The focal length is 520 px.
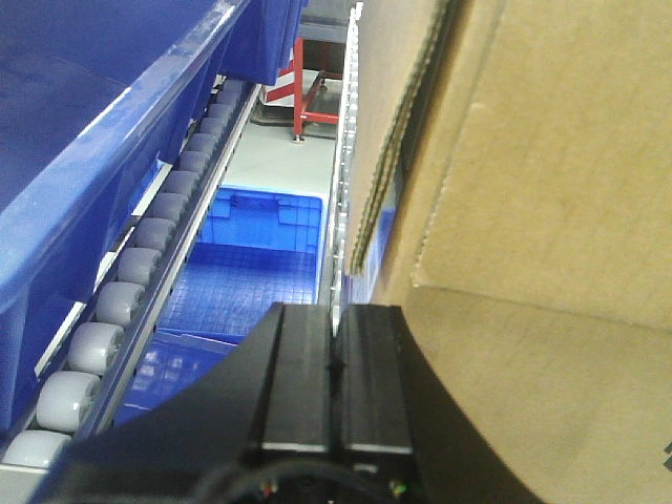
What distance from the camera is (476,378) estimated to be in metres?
0.158

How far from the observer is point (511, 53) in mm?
107

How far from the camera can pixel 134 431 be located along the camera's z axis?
65 millimetres

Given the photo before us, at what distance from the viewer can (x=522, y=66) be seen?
0.354 feet

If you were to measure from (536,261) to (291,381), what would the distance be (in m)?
0.076

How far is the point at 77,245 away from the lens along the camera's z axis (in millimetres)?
288

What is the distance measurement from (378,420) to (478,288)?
0.230 ft

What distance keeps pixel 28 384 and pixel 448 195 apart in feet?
0.876

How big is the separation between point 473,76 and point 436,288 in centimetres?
5.5

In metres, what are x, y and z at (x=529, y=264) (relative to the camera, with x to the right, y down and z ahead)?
(0.052, 0.009, 0.132)

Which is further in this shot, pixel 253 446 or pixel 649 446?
pixel 649 446

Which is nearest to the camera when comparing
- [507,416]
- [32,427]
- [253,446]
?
[253,446]

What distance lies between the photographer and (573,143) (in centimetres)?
11.4

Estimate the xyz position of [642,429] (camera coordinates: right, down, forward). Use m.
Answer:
(0.102, 0.065, 0.168)

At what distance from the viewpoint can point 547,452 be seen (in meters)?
0.178

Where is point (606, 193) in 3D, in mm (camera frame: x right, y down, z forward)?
(65, -8, 121)

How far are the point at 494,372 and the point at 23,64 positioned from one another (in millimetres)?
549

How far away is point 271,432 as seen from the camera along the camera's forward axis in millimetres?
76

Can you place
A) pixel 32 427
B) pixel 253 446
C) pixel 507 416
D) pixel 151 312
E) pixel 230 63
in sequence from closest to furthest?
pixel 253 446 → pixel 507 416 → pixel 32 427 → pixel 151 312 → pixel 230 63

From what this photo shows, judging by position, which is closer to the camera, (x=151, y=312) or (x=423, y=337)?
(x=423, y=337)

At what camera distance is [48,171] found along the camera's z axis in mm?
214

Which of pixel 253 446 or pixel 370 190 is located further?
pixel 370 190
